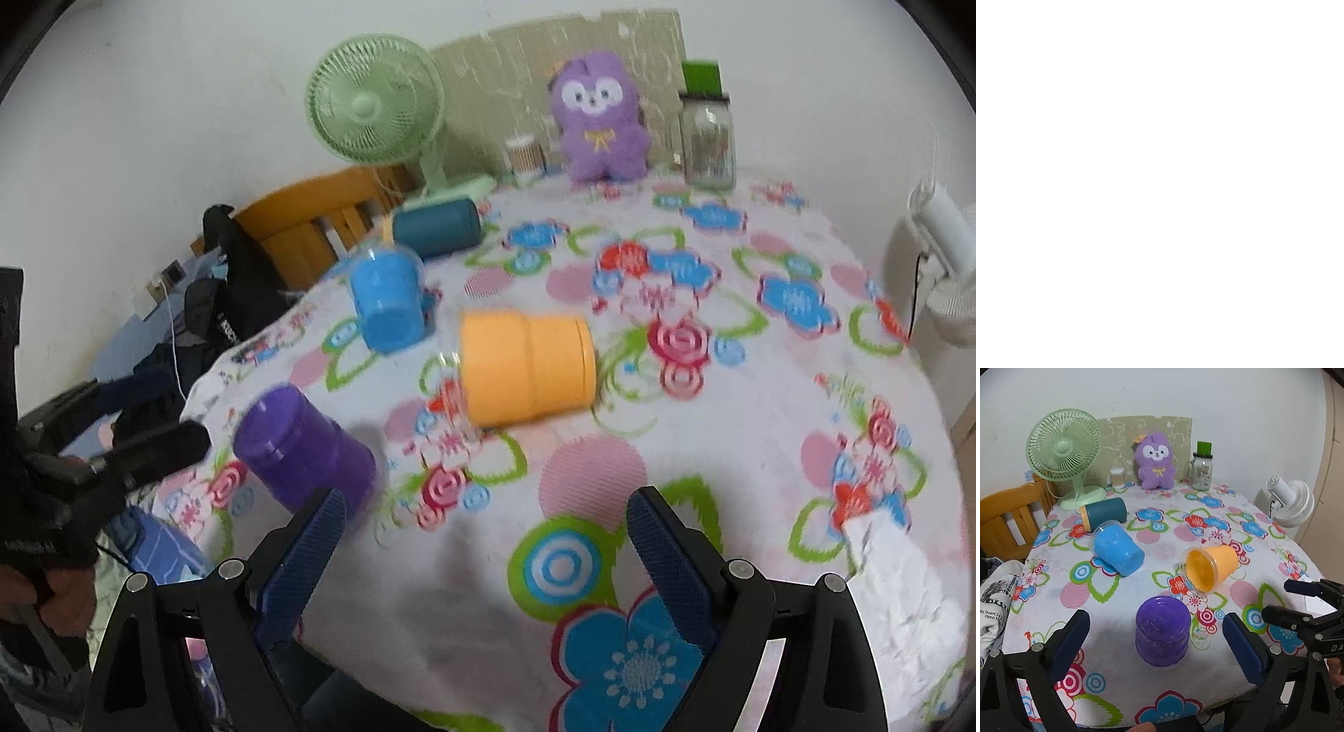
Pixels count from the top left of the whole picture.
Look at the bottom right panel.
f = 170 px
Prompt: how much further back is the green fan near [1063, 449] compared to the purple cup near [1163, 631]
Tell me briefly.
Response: Roughly 19.1 cm farther from the camera.

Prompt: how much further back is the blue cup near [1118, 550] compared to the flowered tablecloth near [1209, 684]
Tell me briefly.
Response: Roughly 11.1 cm farther from the camera.

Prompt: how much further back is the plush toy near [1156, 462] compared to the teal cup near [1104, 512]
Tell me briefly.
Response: Roughly 16.6 cm farther from the camera.

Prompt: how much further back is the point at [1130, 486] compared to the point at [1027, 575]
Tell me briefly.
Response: Roughly 35.7 cm farther from the camera.

